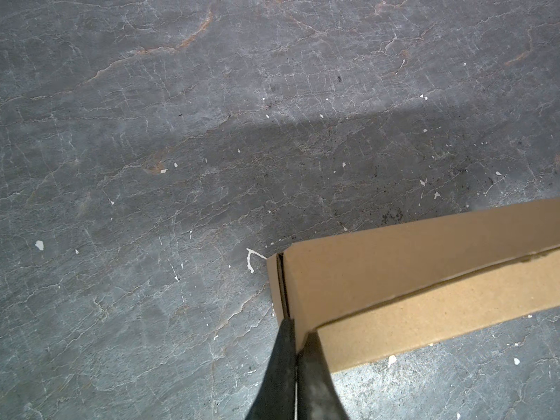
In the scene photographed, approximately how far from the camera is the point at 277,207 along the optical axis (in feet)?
0.892

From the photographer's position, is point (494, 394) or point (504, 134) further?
point (504, 134)

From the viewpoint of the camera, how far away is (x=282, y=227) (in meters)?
0.268

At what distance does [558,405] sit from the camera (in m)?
0.255

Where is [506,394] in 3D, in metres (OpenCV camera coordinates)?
(0.257, 0.195, 0.253)

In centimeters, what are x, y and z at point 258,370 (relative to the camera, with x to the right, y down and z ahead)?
(-2.0, 14.8, 24.1)

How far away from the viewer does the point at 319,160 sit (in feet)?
0.941

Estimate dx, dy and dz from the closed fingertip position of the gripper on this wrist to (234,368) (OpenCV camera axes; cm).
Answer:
(-5.1, 9.8, 14.3)

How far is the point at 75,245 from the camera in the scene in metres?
0.250

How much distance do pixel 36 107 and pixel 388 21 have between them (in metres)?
0.469

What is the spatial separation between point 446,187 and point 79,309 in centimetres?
43.0

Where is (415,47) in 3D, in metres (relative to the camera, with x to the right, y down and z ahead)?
(0.209, -0.234, 0.337)

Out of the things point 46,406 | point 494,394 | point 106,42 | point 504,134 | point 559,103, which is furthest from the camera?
point 559,103

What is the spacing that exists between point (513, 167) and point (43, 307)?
1.890 ft

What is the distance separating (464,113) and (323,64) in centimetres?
21.9

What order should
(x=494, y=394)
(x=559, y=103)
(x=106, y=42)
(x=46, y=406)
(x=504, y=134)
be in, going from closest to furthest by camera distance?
(x=46, y=406) → (x=494, y=394) → (x=106, y=42) → (x=504, y=134) → (x=559, y=103)

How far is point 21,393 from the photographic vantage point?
22.6 centimetres

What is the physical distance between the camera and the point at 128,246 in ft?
0.830

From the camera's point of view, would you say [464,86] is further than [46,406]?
Yes

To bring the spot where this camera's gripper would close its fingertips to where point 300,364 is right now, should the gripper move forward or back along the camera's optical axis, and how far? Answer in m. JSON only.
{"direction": "back", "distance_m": 0.022}

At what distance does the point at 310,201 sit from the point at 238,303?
13.0cm

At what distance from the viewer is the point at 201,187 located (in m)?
0.269

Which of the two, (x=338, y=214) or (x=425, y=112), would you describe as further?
(x=425, y=112)

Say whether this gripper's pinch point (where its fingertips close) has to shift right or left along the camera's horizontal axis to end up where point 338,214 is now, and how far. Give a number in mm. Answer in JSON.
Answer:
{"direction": "right", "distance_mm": 63}

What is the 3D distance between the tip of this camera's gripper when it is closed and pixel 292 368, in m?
0.025

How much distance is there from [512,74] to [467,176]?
20.8cm

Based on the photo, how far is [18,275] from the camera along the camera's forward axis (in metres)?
0.242
